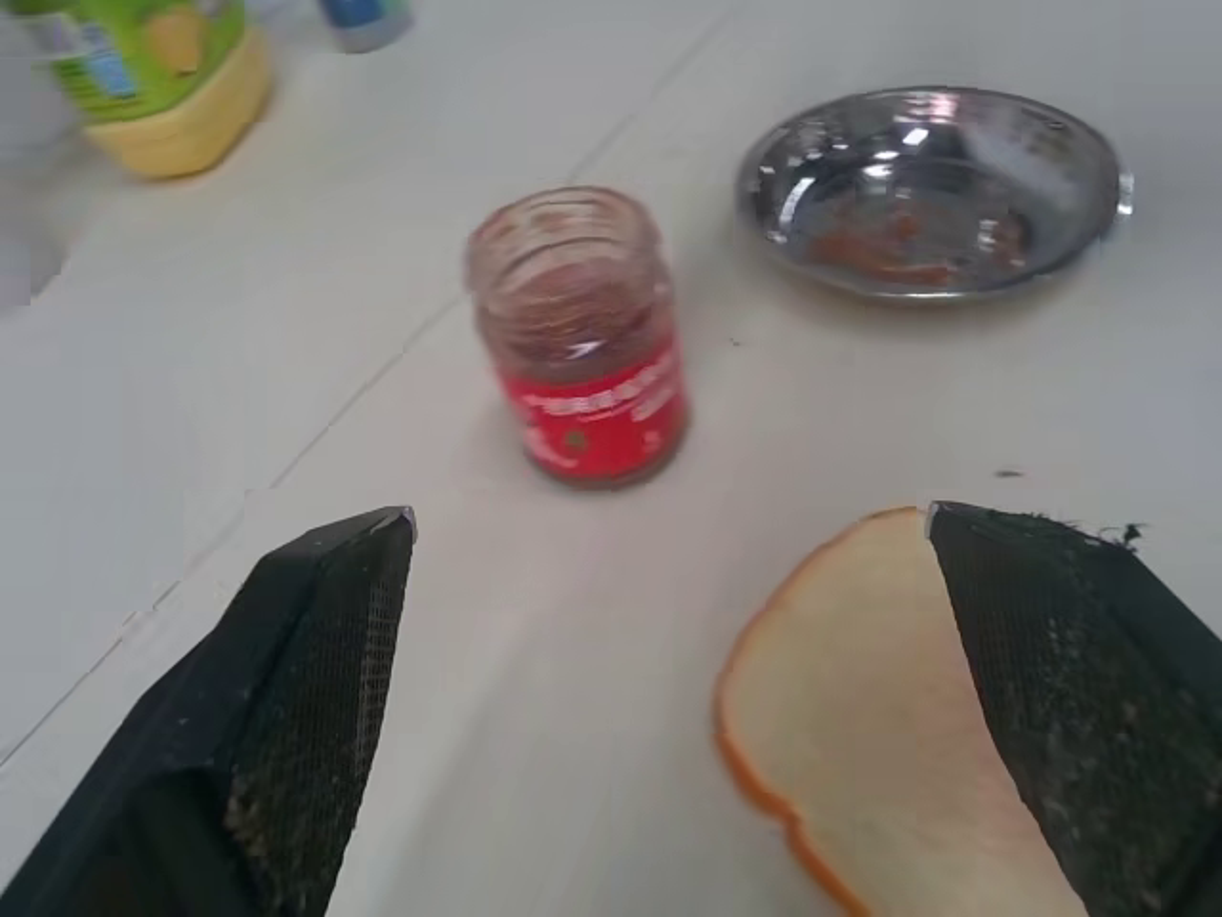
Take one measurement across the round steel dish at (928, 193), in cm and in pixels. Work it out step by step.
Real size ≈ 14.4 cm
Opposite edges: (737, 193), (1131, 193)
Size in the image = 1131 − 737 = 394 px
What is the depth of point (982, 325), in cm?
28.0
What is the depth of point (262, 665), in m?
0.06
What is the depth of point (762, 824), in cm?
18.3
